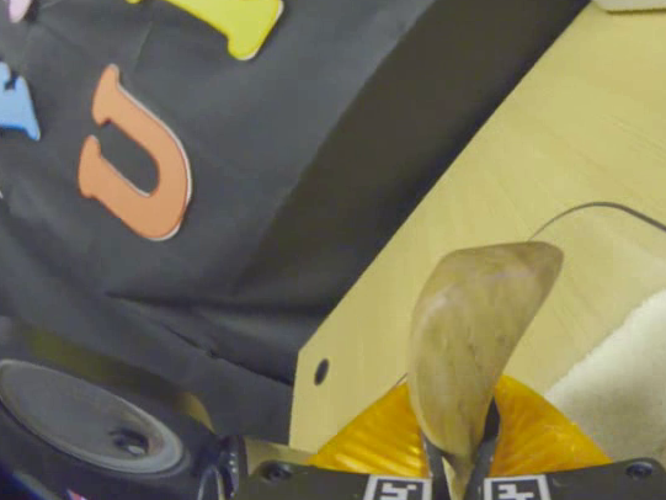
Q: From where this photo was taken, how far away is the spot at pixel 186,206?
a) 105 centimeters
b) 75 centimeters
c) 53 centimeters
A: b)
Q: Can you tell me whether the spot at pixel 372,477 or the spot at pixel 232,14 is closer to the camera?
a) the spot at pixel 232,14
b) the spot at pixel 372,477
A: b)
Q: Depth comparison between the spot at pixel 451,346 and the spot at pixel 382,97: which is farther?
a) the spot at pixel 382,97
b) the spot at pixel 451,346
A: a)
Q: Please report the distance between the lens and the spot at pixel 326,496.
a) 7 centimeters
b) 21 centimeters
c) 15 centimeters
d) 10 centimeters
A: a)
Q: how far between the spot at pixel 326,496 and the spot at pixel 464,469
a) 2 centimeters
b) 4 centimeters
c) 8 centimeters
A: b)
